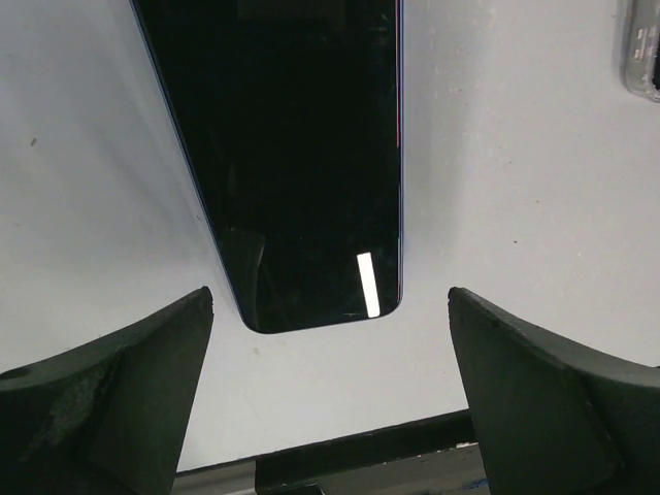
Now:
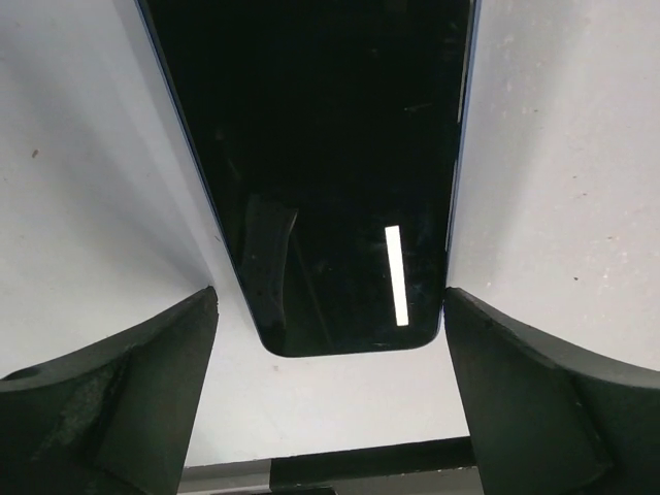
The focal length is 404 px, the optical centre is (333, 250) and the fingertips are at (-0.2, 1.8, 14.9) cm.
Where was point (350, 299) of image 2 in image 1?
[320, 268]
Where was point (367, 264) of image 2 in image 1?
[332, 233]
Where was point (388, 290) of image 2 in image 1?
[353, 257]
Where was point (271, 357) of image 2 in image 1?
[251, 338]
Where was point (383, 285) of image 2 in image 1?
[348, 253]
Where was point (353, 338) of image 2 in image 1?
[324, 309]
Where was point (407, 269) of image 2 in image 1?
[368, 235]
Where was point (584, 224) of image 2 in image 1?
[514, 189]
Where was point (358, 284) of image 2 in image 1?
[326, 252]
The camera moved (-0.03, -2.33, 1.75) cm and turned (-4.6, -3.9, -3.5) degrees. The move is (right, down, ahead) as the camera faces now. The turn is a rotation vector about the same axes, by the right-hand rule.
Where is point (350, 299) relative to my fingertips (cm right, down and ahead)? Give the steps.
In image 1: (320, 268)
Lens distortion: small
With the camera's turn undone = (320, 268) rotated by (4.6, 3.9, 3.5) degrees = (347, 236)
Shift in y = 236 - 299 = -63 px
Pixels from centre = 236 - 250 = -14 px
Depth = (focal length × move down - pixels from centre × move ahead) / shift = (404 × (-2.33) - (-14) × 1.75) / (-63) = (-941.32 - (-24.5)) / (-63) = -916.82 / (-63) = 14.6 cm
Right of the camera = (x - centre x) × depth / focal length = (350 - 333) × 14.6 / 404 = 0.6 cm
Down from the camera = (y - centre y) × depth / focal length = (299 - 250) × 14.6 / 404 = 1.8 cm
From the fingertips = (right, down, depth) - fingertips = (0.6, 1.8, 14.6) - (-0.2, 1.8, 14.9) = (0.8, 0.0, -0.3) cm
Is that point where the fingertips would close? yes
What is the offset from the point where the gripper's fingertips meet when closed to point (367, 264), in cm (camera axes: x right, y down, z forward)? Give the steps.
In image 1: (332, 233)
Lens distortion: small
With the camera's turn undone = (332, 233) rotated by (4.6, 3.9, 3.5) degrees = (362, 201)
Shift in y = 201 - 264 = -63 px
Pixels from centre = 201 - 250 = -49 px
Depth = (focal length × move down - pixels from centre × move ahead) / shift = (404 × (-2.33) - (-49) × 1.75) / (-63) = (-941.32 - (-85.75)) / (-63) = -855.57 / (-63) = 13.6 cm
Right of the camera = (x - centre x) × depth / focal length = (367 - 333) × 13.6 / 404 = 1.1 cm
Down from the camera = (y - centre y) × depth / focal length = (264 - 250) × 13.6 / 404 = 0.5 cm
From the fingertips = (right, down, depth) - fingertips = (1.1, 0.5, 13.6) - (-0.2, 1.8, 14.9) = (1.3, -1.3, -1.3) cm
Is that point where the fingertips would close? no
